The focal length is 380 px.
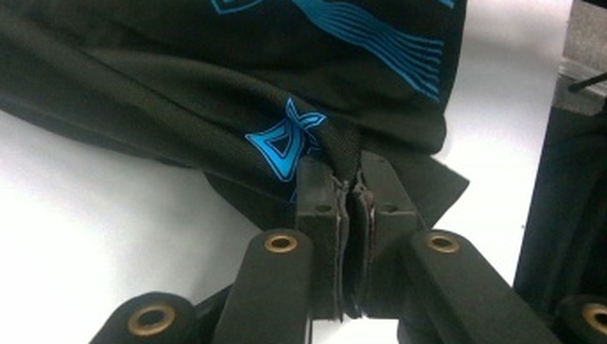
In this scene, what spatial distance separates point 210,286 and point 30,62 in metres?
0.122

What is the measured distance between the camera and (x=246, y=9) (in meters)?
0.275

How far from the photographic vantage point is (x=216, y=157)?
0.140 meters

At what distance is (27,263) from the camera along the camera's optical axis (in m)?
0.182

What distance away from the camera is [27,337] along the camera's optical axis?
0.167m

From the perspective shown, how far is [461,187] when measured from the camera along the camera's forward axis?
21.4cm

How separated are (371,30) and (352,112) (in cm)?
7.8

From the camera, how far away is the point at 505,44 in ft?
0.945

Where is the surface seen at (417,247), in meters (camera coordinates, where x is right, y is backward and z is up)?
(0.022, -0.072, -0.014)

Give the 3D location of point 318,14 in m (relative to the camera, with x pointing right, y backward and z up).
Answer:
(0.011, -0.275, 0.113)

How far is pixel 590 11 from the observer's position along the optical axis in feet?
4.203

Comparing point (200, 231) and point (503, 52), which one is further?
point (503, 52)

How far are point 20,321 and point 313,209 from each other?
165 mm

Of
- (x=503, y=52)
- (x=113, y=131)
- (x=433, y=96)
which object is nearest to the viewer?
(x=113, y=131)

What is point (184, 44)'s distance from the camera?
0.826 feet

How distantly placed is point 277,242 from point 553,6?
1.170ft

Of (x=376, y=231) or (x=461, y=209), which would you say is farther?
(x=461, y=209)

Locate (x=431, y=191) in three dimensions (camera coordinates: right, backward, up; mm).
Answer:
(71, -212, -11)

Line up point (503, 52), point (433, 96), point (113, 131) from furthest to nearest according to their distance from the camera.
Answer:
point (503, 52) > point (433, 96) > point (113, 131)

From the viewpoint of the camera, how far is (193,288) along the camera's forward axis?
0.183 m

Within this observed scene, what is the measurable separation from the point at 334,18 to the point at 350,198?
0.702ft

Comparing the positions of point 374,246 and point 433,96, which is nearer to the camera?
point 374,246

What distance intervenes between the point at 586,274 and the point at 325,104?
0.174m
